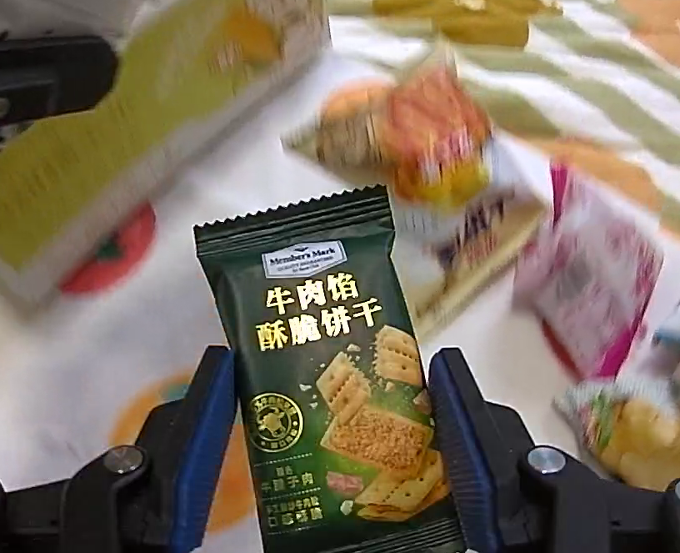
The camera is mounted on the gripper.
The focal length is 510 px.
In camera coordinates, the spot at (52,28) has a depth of 0.080 metres.
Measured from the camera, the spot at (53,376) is 0.248 metres away.
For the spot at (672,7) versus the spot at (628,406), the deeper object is the spot at (672,7).
